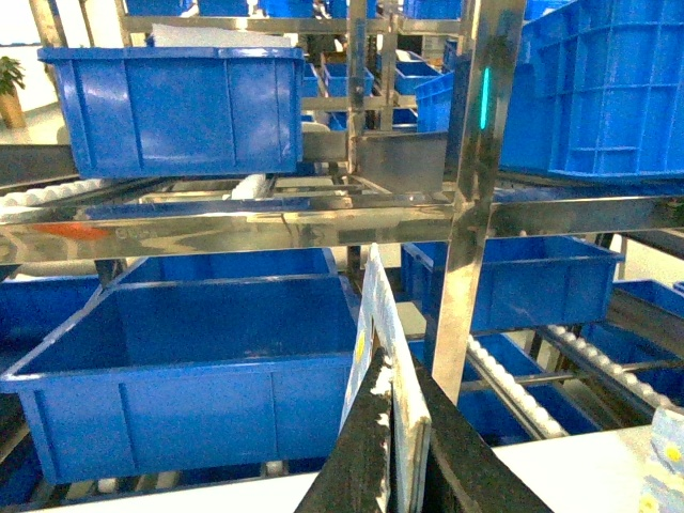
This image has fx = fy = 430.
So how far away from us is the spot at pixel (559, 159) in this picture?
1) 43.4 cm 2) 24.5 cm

1

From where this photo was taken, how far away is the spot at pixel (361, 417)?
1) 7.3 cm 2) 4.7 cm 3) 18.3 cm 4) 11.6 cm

1

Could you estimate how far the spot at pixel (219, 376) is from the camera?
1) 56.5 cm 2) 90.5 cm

1

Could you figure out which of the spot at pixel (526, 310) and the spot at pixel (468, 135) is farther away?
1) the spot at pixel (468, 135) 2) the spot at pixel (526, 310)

2

